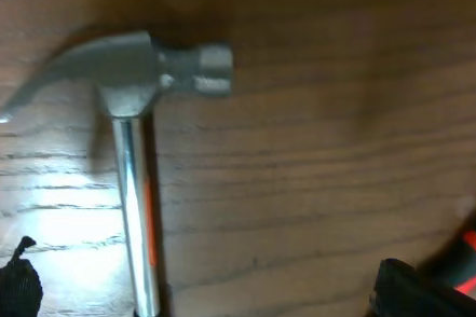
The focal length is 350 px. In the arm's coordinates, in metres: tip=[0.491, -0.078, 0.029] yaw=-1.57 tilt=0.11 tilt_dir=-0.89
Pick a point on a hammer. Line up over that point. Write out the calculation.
Hammer: at (136, 70)
Where the gripper would land: (195, 218)
Gap right in the image ≈ -0.016 m
Gap up in the image ≈ 0.055 m
Image right, in the arm's axes = (cos(yaw), sin(yaw)) = (cos(-1.57), sin(-1.57)) = (0.001, -1.000)
Image up, in the arm's axes = (-sin(yaw), cos(yaw)) = (1.000, 0.001)
Move = gap right × image right + gap up × image up = -0.016 × (0.001, -1.000) + 0.055 × (1.000, 0.001) = (0.055, 0.016) m
Target = tip + move = (0.491, -0.078) + (0.055, 0.016) = (0.546, -0.062) m
Length of the move = √(0.055² + 0.016²) = 0.057 m
Lined up to begin with (within 0.02 m)? 0.057 ≥ 0.02, so no
